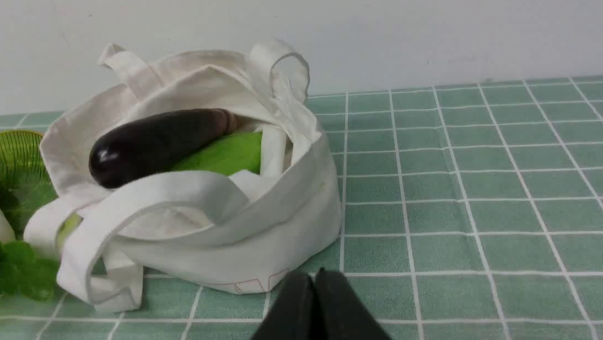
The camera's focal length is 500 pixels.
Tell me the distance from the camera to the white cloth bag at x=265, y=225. around 31.3 cm
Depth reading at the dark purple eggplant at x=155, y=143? around 36.8 cm
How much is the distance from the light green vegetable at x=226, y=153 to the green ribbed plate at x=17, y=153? around 21.0 cm
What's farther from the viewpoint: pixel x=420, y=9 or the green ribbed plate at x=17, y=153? pixel x=420, y=9
